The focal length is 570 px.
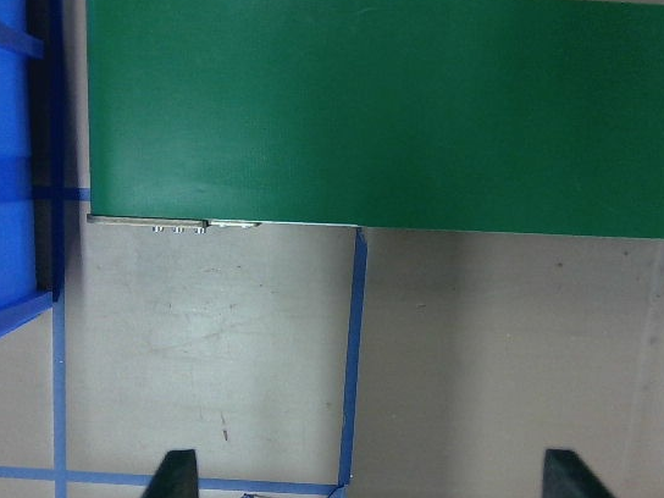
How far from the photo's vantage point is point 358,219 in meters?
0.378

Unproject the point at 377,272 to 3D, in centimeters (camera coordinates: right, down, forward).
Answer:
(3.7, 1.9, 45.6)

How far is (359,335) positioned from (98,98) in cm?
26.0

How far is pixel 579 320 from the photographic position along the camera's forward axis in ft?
1.522

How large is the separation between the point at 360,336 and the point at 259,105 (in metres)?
0.203

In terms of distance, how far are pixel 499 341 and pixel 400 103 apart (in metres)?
0.217

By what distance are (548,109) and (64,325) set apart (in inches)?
15.77

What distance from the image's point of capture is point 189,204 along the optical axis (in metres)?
0.376

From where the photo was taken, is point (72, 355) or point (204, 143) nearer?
point (204, 143)

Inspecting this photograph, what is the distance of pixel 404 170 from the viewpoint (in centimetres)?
37.5

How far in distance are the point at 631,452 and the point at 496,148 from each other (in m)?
0.302

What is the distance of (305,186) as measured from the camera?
37.5cm

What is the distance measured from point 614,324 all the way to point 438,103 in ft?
0.804

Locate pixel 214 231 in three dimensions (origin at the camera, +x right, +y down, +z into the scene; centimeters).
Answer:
(-9.4, -1.4, 45.0)

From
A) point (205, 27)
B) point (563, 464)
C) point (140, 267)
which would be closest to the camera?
point (563, 464)

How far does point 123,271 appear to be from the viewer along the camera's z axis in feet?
1.488

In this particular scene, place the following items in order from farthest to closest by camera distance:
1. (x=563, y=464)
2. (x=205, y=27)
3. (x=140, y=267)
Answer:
(x=140, y=267)
(x=205, y=27)
(x=563, y=464)

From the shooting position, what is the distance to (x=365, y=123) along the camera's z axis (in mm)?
371

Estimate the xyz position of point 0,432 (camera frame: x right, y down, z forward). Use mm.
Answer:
(-278, 154, 471)

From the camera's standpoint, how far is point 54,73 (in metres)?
0.431

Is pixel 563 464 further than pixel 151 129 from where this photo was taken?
No

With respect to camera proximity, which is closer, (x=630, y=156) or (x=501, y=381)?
(x=630, y=156)

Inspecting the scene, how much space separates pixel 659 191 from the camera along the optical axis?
38.0 cm
